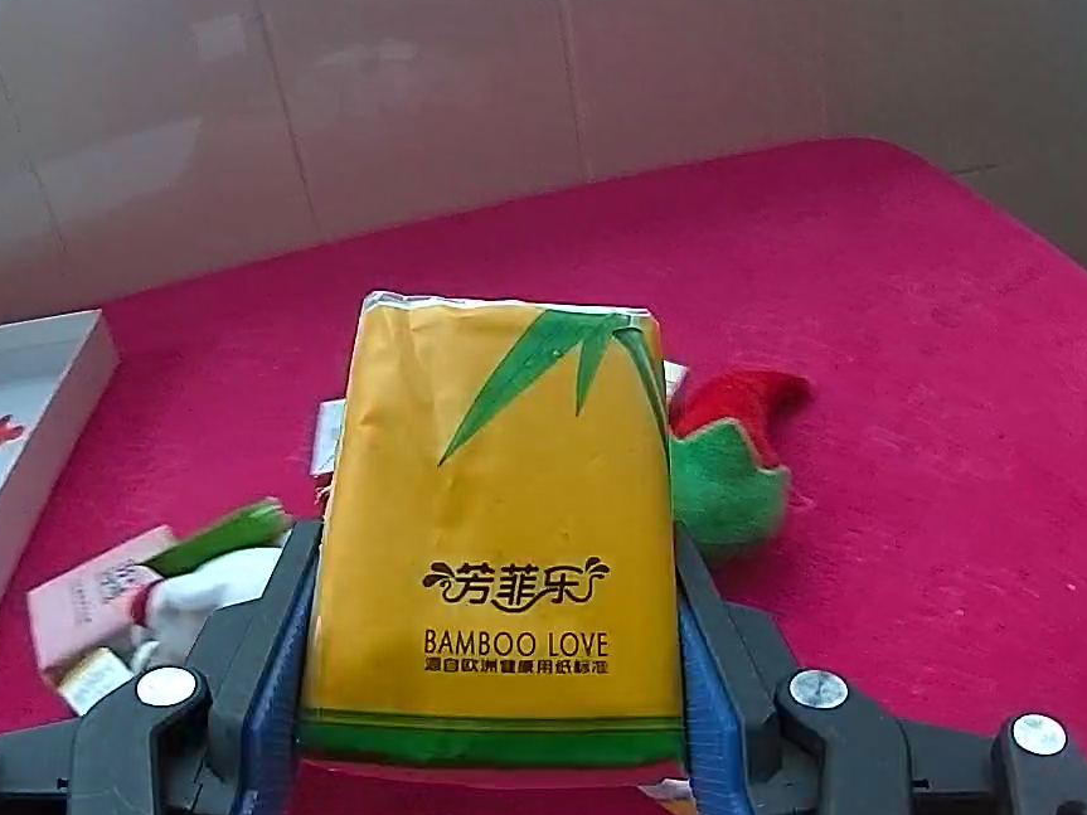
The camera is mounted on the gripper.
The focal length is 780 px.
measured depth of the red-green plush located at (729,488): 24.3 cm
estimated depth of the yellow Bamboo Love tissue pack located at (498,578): 9.3 cm
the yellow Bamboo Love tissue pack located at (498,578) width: 4.5 cm
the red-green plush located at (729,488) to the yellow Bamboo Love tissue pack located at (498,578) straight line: 17.1 cm
